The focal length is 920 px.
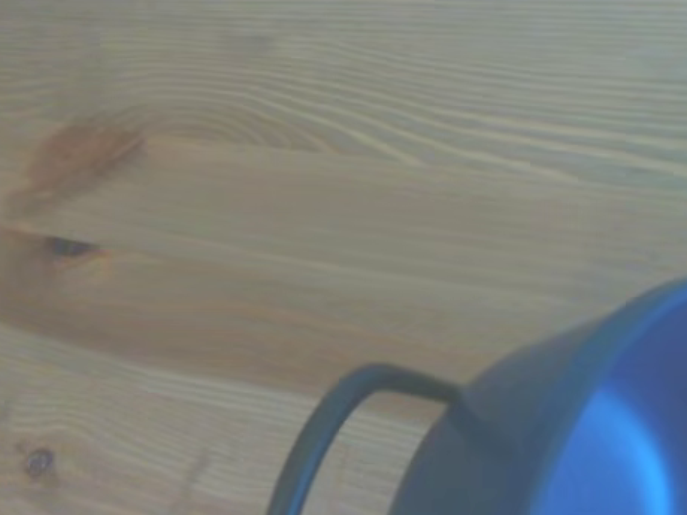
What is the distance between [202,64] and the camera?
34.8 centimetres

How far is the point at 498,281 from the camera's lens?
10.70 inches

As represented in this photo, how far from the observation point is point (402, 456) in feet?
0.86

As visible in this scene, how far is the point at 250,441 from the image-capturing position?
11.06 inches

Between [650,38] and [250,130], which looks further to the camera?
[250,130]

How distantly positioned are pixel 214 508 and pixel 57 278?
110 millimetres

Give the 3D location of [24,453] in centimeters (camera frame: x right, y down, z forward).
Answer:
(-10.8, 6.6, 31.0)

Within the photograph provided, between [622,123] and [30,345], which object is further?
[30,345]

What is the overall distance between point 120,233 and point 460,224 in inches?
4.97

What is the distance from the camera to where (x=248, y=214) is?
0.31 m

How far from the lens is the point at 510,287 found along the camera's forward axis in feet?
0.89

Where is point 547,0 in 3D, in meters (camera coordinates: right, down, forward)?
(0.066, -0.084, 0.303)

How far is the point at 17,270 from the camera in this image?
1.124ft

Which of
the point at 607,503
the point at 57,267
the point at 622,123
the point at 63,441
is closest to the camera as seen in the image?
the point at 607,503

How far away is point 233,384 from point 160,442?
0.099ft

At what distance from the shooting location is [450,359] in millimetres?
268

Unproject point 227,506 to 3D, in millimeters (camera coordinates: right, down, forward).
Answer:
(-35, 75, 275)

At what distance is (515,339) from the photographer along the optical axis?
26.3cm

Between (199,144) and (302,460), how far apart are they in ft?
0.72

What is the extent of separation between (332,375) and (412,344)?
0.088ft

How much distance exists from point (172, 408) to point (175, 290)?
41mm

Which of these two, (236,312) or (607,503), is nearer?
(607,503)

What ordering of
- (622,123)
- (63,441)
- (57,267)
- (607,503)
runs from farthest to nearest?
(57,267) → (63,441) → (622,123) → (607,503)
